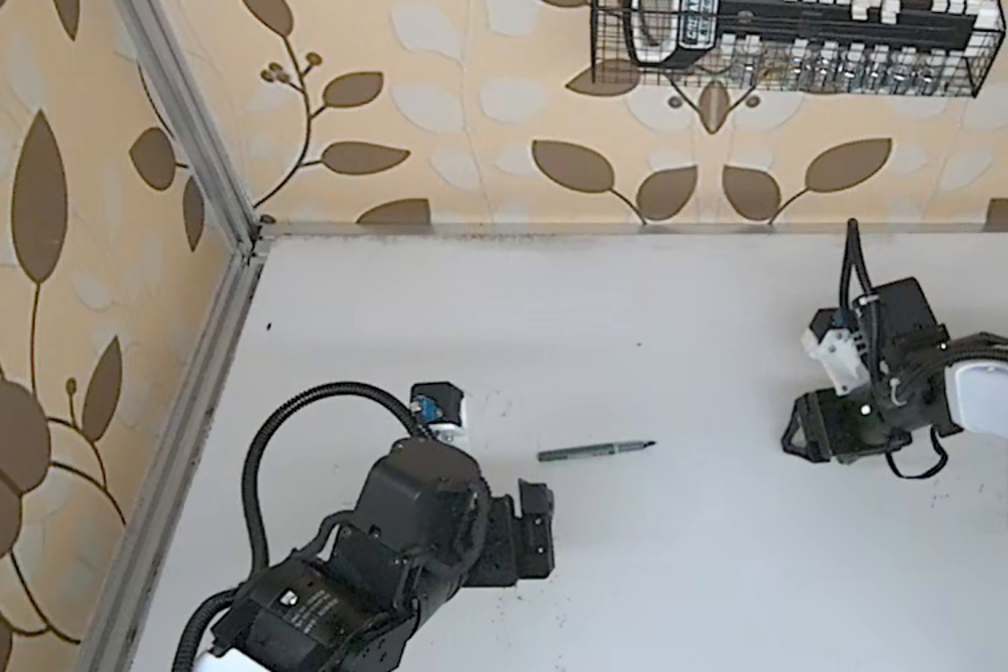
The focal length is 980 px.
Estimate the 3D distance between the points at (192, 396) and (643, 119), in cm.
61.2
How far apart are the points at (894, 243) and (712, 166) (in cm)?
24.9
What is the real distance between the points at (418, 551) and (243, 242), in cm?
81.0
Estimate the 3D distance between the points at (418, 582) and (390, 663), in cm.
5.1
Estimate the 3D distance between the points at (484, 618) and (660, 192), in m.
0.562
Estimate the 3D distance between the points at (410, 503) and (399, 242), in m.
0.722
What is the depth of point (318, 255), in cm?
121.4
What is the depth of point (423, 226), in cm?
126.0
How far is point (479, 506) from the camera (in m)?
0.684
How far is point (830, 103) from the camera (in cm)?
112.7
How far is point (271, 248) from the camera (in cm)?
122.5
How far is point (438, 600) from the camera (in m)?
0.615
